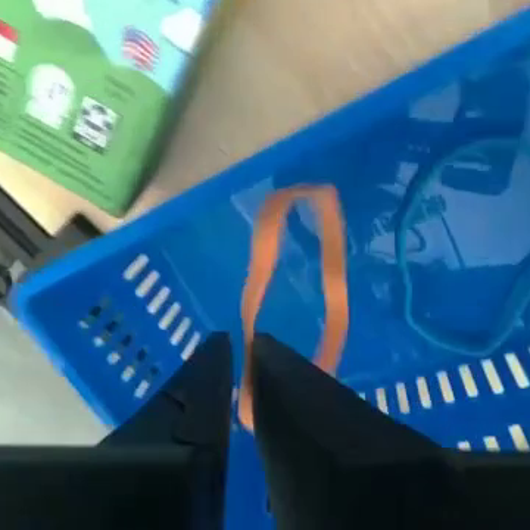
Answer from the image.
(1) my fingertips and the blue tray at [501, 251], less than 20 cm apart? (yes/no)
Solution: Yes
